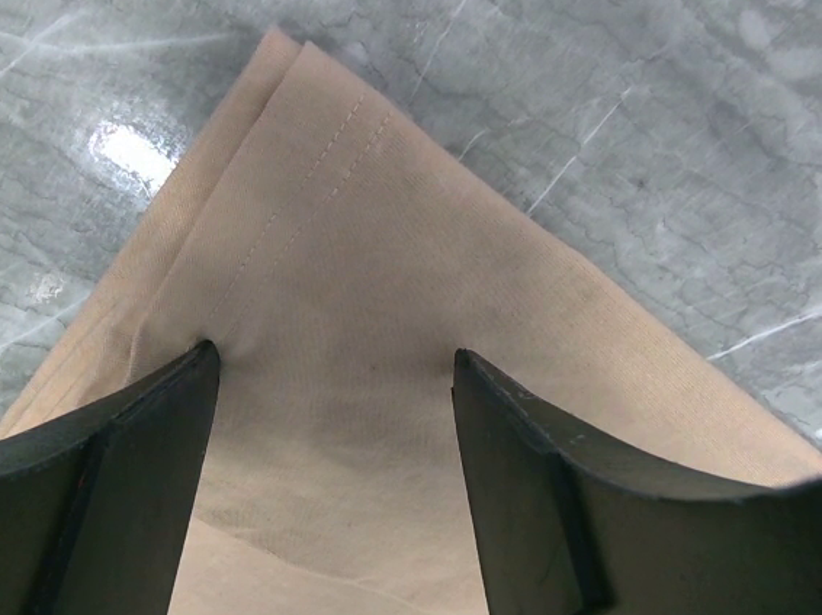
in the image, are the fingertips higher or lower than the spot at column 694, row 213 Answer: lower
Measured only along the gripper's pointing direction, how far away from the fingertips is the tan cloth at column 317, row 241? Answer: around 1.8 cm
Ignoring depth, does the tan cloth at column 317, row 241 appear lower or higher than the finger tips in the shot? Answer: higher
